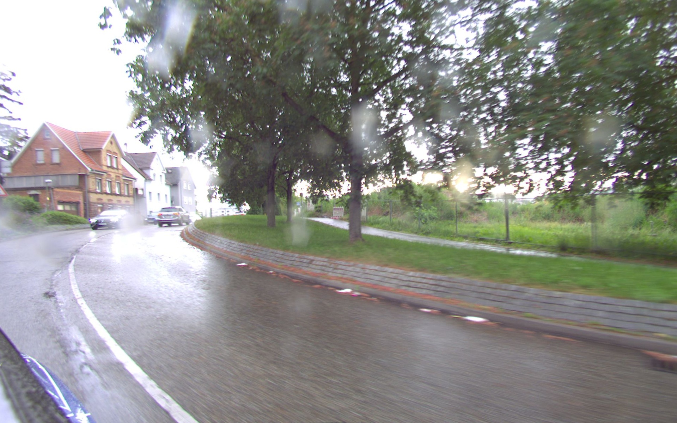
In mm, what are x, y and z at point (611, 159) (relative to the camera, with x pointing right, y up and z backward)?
(7075, 1248, -8943)

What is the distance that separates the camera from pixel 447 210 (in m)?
23.9

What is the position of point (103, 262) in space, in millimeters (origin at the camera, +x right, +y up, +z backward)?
(-6712, -1482, -10274)

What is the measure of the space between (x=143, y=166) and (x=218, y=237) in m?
43.7

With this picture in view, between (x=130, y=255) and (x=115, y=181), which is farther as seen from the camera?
(x=115, y=181)

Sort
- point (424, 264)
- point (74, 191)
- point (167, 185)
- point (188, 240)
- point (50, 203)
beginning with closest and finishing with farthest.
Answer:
1. point (424, 264)
2. point (188, 240)
3. point (50, 203)
4. point (74, 191)
5. point (167, 185)

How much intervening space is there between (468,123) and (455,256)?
2738mm

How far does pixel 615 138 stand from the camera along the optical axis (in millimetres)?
8949

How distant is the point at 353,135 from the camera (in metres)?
10.8

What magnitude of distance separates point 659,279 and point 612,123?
19.3 feet

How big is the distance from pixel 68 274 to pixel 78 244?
27.4 ft

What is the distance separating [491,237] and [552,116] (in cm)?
1116

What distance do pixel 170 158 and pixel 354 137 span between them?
45.6ft

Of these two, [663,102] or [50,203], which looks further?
[50,203]

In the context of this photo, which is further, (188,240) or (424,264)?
(188,240)

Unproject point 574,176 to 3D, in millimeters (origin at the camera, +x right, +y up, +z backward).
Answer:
(6406, 886, -9360)

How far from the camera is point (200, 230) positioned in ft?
55.8

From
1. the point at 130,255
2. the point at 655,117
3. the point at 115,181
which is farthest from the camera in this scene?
the point at 115,181

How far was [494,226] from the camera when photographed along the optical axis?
20306 millimetres

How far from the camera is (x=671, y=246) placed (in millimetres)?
10604

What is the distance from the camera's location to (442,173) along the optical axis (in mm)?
7938

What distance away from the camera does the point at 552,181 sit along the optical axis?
8717mm

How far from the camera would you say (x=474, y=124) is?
7545 mm
